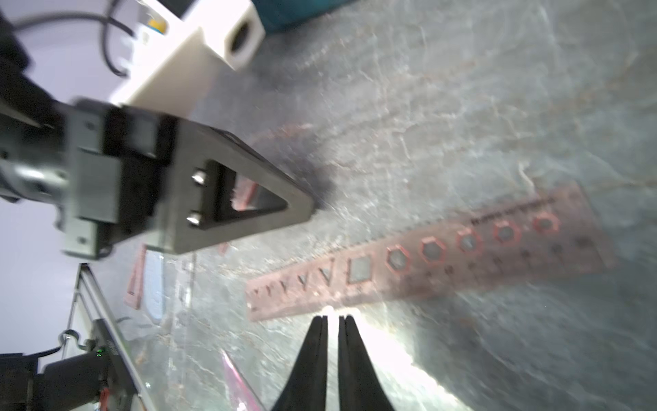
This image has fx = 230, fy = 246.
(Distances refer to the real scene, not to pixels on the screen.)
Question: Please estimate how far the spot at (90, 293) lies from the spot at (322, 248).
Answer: around 603 mm

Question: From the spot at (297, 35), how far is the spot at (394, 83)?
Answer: around 108 mm

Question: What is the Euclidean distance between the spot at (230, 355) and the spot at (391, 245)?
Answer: around 169 mm

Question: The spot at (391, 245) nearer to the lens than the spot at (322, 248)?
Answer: yes

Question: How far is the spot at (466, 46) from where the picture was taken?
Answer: around 117 mm

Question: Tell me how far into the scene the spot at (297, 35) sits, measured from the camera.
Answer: around 194 mm

